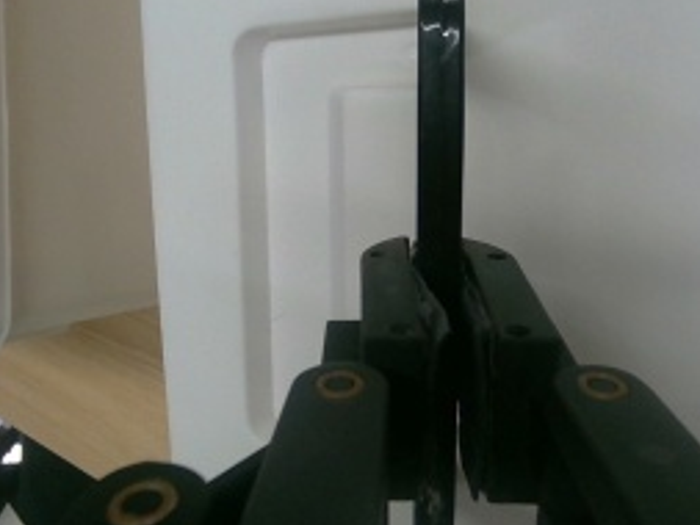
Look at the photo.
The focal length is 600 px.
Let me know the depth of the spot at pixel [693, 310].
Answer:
6.1 inches
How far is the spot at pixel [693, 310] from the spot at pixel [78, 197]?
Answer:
8.2 inches
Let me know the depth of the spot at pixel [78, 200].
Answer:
9.0 inches
